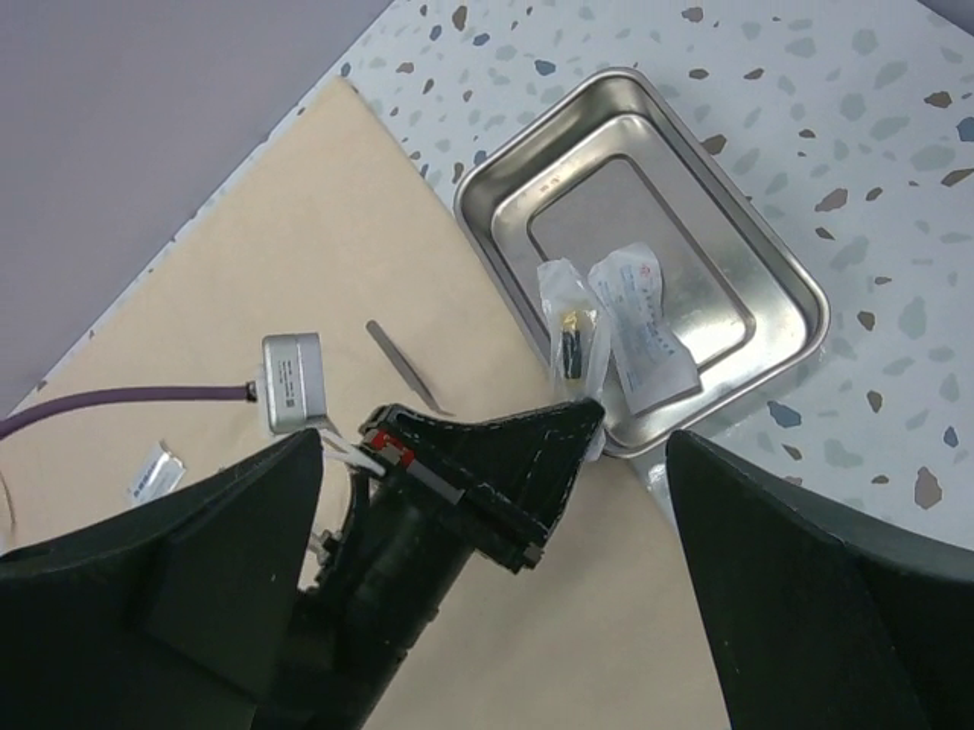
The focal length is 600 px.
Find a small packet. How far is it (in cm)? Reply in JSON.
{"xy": [655, 364], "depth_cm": 39.3}
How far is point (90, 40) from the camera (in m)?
0.465
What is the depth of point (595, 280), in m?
0.427
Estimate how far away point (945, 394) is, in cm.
33.1
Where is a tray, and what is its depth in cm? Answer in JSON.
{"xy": [606, 174], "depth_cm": 44.1}
